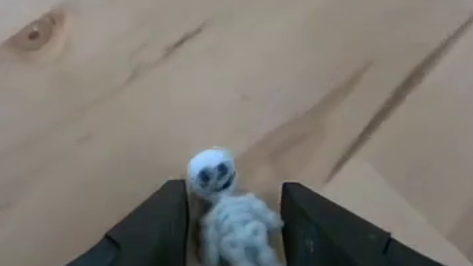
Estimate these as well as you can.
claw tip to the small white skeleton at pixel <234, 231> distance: 10 mm
